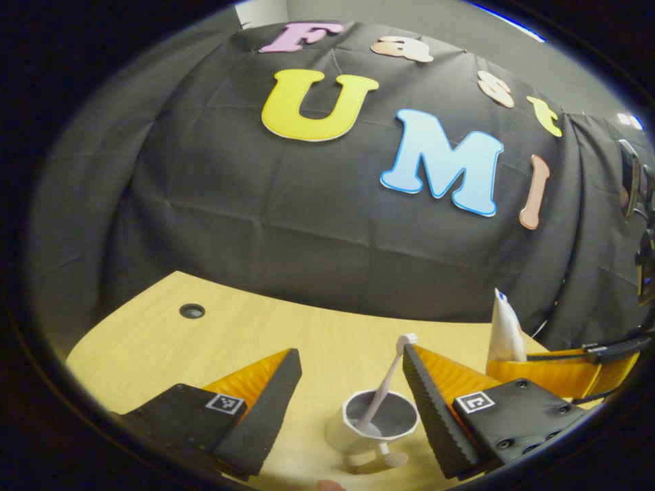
How far into the scene is point 369,97, counting from the camera? I need it in millimetres. Return JSON.
=> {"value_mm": 515}
What's the camera's distance to point 217,183? I need it in millimetres. Return JSON.
=> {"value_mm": 562}
Under 400 mm from the camera, point 452,191? Return JSON.
=> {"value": false}
Which one is deeper in the image, point 344,199 or point 347,337? Return JSON.
=> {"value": "point 344,199"}
Give the depth of point 315,153 relative to the camera. I need it in millimetres. Return JSON.
=> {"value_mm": 554}
